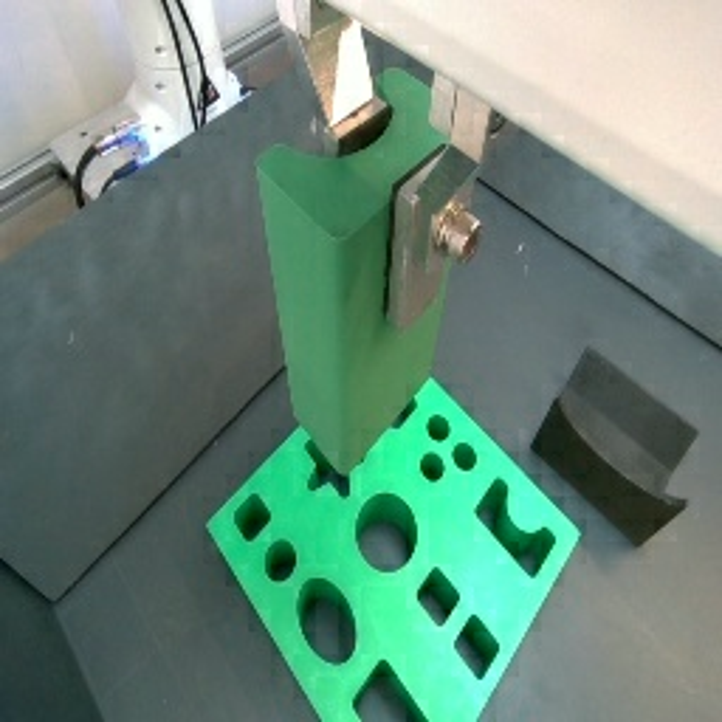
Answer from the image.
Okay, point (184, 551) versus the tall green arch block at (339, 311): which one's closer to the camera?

the tall green arch block at (339, 311)

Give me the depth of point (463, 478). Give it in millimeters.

395 mm

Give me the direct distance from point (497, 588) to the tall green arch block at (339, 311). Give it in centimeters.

29.1 cm

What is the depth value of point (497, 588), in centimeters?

35.3 cm

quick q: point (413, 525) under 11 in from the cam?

no

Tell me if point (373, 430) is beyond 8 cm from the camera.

yes

